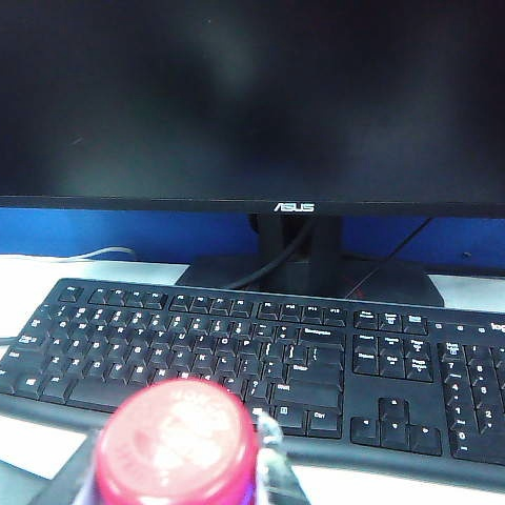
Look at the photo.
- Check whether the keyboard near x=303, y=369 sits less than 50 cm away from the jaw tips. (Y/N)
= Y
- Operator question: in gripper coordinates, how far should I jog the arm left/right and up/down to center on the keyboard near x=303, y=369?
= right: 6.6 cm and down: 19.2 cm
